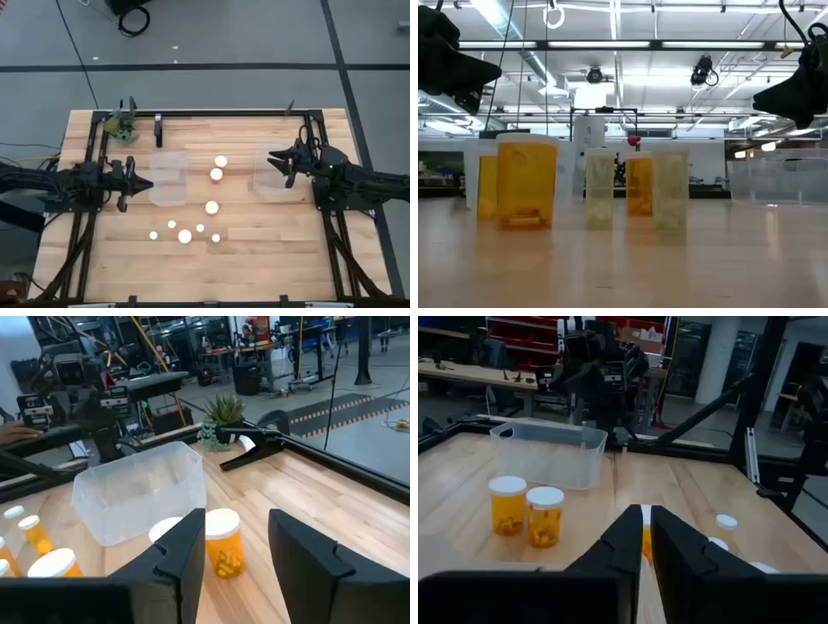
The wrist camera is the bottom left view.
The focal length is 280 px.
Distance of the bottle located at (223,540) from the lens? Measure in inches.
around 11.0 inches

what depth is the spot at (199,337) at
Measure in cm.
around 447.3 centimetres

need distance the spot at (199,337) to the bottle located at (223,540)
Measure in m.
around 4.739 metres

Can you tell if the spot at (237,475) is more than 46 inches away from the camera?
no

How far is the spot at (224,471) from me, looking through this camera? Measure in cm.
around 56.0 centimetres

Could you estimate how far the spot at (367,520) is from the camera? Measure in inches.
around 13.7 inches

